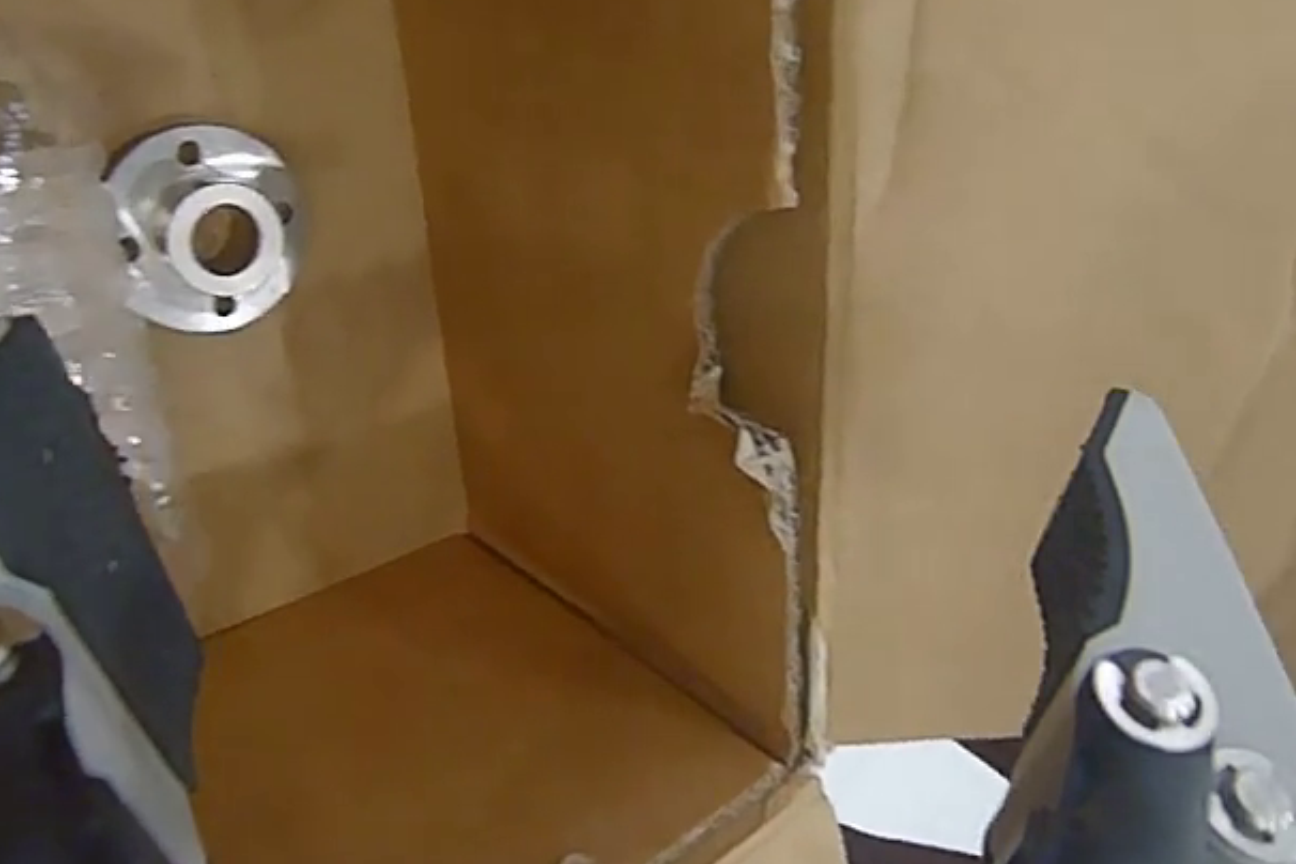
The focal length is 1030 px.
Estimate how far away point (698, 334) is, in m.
0.216
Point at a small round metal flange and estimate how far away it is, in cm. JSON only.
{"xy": [206, 197], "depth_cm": 24.4}
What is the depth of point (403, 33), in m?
0.279
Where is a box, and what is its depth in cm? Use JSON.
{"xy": [775, 236], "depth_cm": 19.9}
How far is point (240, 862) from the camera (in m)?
0.222
